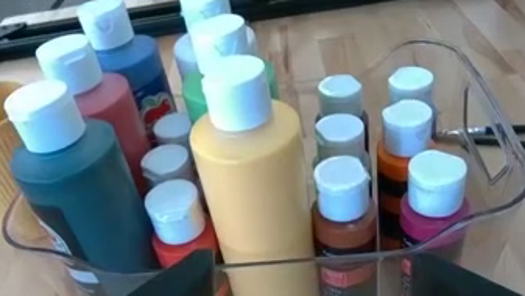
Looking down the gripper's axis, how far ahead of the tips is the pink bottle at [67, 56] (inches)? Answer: 6 inches
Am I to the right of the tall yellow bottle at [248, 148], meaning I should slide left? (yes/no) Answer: yes
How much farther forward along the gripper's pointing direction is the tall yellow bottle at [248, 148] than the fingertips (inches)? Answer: 4 inches
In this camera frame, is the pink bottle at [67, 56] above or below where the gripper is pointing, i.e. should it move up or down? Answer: up
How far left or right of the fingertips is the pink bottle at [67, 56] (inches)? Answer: left by 4 inches
